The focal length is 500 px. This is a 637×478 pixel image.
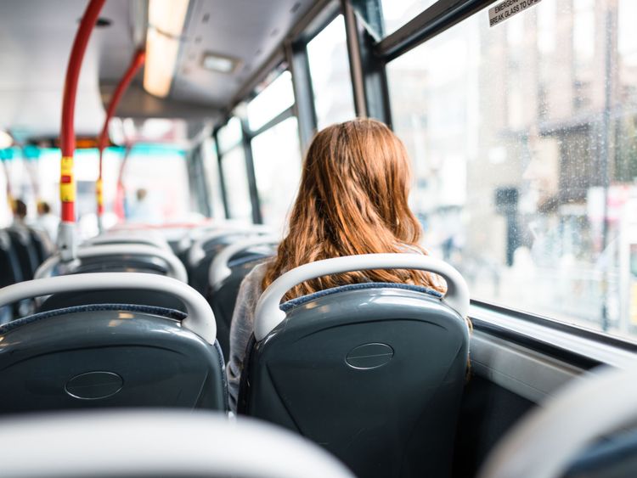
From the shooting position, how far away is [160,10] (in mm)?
3592

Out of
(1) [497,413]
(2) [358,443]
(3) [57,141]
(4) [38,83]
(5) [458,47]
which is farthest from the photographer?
(3) [57,141]

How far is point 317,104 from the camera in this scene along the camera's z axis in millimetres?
4094

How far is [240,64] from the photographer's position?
16.1 ft

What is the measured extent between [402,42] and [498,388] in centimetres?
185

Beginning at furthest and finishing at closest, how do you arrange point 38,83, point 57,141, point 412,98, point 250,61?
point 57,141 > point 38,83 > point 250,61 > point 412,98

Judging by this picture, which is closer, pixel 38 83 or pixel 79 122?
pixel 38 83

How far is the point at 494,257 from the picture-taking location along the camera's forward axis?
6.89 ft

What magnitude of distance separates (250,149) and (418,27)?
408 centimetres

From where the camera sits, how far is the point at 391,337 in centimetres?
93

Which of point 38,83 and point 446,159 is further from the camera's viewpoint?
point 38,83

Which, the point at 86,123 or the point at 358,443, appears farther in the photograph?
the point at 86,123

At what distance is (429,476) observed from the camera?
1.13 meters

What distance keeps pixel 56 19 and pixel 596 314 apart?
4.31m

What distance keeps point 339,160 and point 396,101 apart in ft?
5.83

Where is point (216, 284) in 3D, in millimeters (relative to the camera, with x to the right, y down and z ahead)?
(-385, 172, 1881)

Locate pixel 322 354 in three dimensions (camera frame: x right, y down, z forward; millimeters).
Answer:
(7, 212, 917)

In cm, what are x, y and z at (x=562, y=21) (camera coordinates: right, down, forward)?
(81, -72, 165)

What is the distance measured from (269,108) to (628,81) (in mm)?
4101

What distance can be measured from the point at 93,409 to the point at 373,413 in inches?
20.5

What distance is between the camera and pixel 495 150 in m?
2.07

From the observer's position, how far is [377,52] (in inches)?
113

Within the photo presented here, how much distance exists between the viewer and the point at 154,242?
2.61 metres
